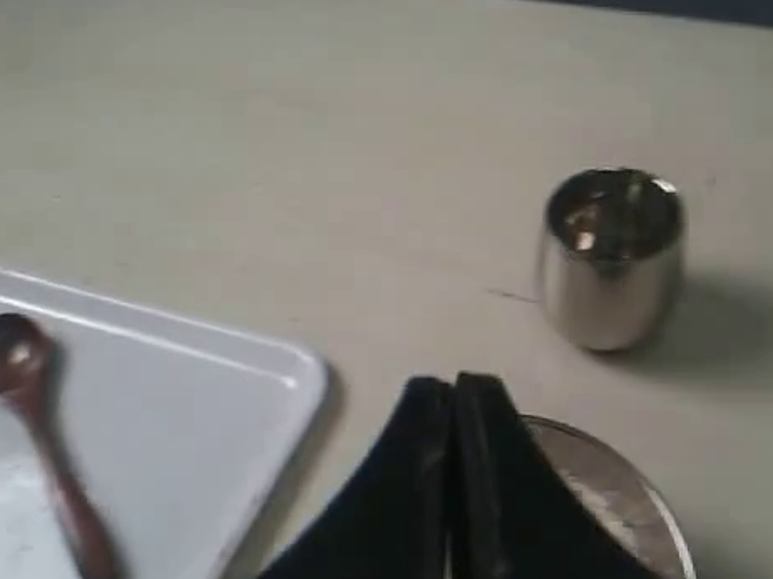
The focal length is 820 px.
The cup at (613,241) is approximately 6.8 cm in width.
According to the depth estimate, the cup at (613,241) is 41.0 cm from the camera.
